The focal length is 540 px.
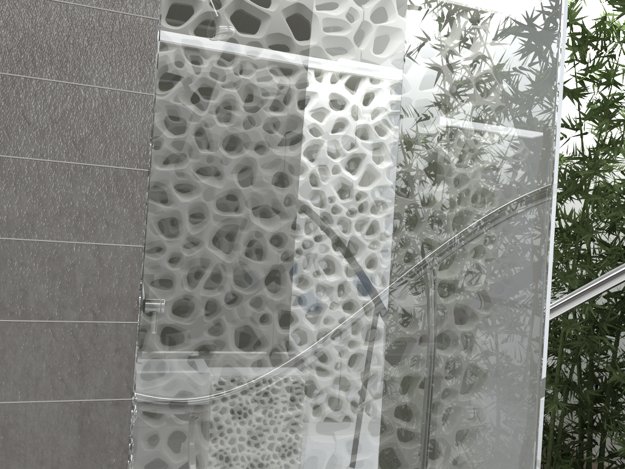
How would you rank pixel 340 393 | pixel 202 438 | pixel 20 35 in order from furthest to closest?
pixel 340 393 > pixel 202 438 > pixel 20 35

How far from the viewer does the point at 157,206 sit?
956 millimetres

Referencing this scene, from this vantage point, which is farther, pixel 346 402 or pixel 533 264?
pixel 533 264

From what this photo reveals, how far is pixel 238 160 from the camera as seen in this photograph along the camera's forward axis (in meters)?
1.00

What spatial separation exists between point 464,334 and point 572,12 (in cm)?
337

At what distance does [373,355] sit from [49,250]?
630mm

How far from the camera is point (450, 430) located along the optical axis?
3.76 ft

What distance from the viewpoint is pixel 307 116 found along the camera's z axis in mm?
1040

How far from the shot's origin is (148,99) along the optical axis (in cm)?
95

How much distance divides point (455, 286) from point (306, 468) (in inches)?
18.6

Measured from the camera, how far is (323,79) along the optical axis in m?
1.05

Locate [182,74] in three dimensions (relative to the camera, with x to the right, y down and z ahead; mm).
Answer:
(-233, -286, 967)

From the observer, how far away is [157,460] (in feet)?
3.15

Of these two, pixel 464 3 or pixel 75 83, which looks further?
pixel 464 3

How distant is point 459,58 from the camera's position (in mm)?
1146

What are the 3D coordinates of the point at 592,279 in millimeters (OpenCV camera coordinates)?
(1914, 306, 3694)

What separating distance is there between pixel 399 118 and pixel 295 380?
0.56 m

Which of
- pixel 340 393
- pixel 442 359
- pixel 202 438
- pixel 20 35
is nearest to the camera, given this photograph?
pixel 20 35

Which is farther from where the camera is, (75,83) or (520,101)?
(520,101)

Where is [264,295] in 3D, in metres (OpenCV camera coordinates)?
(-0.09, 0.12, 1.02)

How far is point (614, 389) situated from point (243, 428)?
4040 mm

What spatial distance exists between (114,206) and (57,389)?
0.32m

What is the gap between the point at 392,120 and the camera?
1098mm
